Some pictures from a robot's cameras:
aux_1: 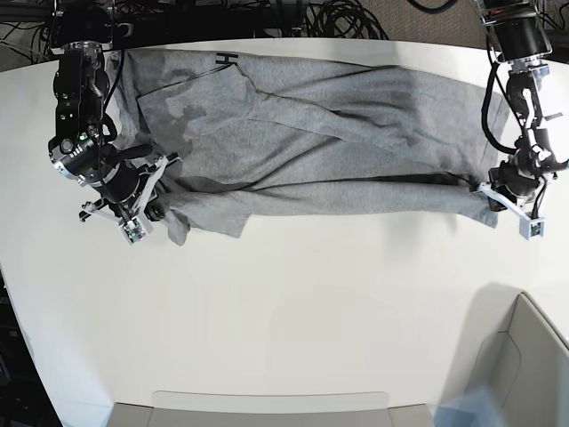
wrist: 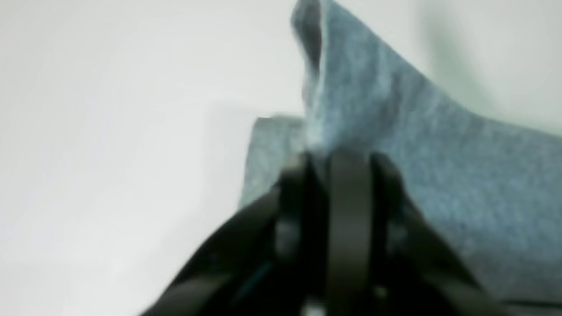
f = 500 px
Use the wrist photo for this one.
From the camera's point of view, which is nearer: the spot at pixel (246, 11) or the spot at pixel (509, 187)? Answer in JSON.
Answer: {"answer": "spot at pixel (509, 187)"}
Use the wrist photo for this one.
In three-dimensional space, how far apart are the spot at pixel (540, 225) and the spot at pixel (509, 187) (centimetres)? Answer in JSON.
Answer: {"answer_cm": 1.8}
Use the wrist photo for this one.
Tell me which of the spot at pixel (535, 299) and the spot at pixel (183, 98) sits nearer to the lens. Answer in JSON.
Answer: {"answer": "spot at pixel (535, 299)"}
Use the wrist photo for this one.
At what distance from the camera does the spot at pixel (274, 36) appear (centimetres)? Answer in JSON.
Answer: {"answer_cm": 21.4}
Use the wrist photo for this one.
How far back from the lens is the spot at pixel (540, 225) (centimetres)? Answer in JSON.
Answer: {"answer_cm": 17.1}
